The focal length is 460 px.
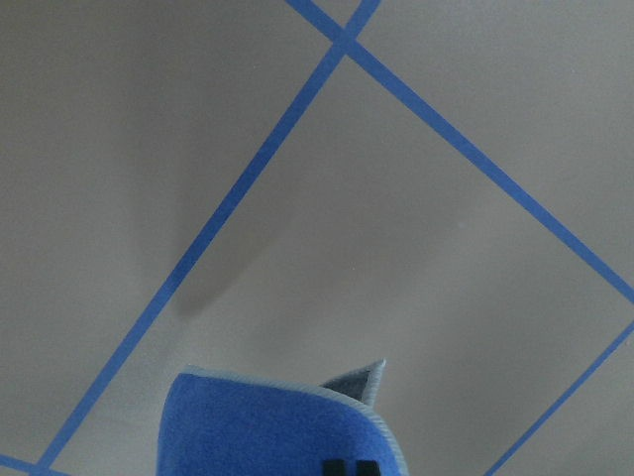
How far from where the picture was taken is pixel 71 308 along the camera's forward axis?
316 millimetres

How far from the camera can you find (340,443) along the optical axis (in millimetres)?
161

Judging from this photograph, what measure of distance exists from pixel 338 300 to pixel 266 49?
0.189 meters

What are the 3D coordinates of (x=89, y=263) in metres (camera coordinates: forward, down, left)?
(0.306, 0.015, 0.151)

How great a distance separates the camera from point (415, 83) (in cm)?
30.8

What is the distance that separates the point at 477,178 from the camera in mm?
346

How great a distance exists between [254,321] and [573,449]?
40.0 cm

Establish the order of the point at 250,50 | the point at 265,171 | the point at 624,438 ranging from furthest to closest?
the point at 624,438 → the point at 265,171 → the point at 250,50

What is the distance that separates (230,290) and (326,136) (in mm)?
130

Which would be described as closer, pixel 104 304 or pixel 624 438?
pixel 104 304

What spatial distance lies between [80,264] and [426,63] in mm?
264

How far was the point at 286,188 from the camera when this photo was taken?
1.039ft

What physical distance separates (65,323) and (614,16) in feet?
1.440

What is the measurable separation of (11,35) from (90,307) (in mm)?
173

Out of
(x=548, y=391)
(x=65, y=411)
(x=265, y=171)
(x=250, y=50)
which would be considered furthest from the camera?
(x=548, y=391)

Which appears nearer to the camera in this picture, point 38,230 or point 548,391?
point 38,230

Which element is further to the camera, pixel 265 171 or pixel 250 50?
pixel 265 171

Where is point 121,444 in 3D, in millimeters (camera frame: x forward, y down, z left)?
(368, 163, 157)

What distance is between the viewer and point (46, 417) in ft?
1.129

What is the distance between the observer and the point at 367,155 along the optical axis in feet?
1.049

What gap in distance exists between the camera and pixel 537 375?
1.460 ft

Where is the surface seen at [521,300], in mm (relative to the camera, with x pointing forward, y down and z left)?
(403, 53, -179)

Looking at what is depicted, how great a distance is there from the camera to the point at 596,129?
1.157 feet
